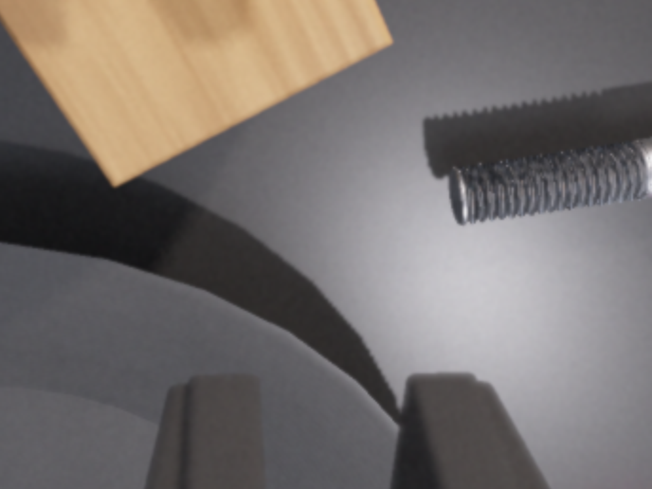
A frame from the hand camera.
Query: How much distance separates the camera from the spot at column 323, row 433? Use centimeters. Answer in JSON.
Result: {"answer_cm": 18.6}
Query: Depth estimate for the spot at column 489, row 239, please. Use centimeters. Answer in JSON.
Result: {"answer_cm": 18.4}
Query: Which of these two is further from the camera: the spot at column 645, row 387, the spot at column 14, row 80? Answer in JSON.
Result: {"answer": "spot at column 645, row 387"}
Query: Give the 3D distance separating the spot at column 323, row 433 and the spot at column 645, row 387. Use centimeters. Answer in JSON.
Result: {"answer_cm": 8.2}
Query: Tell me how far into the scene the spot at column 289, row 311 sits, measured from the camera. Use centimeters. Answer in JSON.
Result: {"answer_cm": 18.8}
Query: What depth does the camera see the spot at column 309, row 133 at? Use centimeters. Answer in JSON.
Result: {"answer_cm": 16.7}
